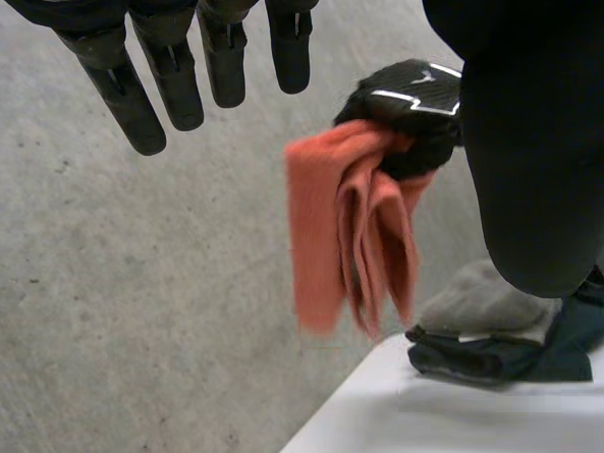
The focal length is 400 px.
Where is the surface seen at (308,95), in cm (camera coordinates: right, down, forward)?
(1.6, -34.4, 105.6)

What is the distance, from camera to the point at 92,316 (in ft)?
1.821

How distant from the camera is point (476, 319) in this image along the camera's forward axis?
571mm

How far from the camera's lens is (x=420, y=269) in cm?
115.9

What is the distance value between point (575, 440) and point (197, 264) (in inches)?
22.22

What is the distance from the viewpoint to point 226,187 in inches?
30.84

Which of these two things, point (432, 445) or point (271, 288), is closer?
point (432, 445)

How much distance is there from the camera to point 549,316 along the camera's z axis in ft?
1.717

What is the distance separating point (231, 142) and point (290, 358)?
17.72 inches

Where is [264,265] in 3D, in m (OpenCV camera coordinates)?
(-0.073, 0.076, 0.781)

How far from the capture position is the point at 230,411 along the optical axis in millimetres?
641

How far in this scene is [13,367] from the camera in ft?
1.578

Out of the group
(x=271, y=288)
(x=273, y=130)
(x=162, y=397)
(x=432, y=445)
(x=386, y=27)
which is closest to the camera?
(x=432, y=445)

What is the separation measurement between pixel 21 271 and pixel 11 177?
133 mm

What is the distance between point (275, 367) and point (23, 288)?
1.364 ft

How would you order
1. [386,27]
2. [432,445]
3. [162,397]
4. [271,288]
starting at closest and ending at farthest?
[432,445]
[162,397]
[271,288]
[386,27]

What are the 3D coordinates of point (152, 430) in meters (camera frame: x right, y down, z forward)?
(-0.213, 0.290, 0.557)

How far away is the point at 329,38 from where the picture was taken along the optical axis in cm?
121.8

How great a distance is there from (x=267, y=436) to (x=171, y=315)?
0.868ft

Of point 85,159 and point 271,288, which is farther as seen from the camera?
point 271,288

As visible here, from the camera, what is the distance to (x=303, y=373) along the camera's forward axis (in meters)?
0.758

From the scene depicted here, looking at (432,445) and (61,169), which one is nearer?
(432,445)

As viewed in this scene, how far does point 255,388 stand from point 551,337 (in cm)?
46.1
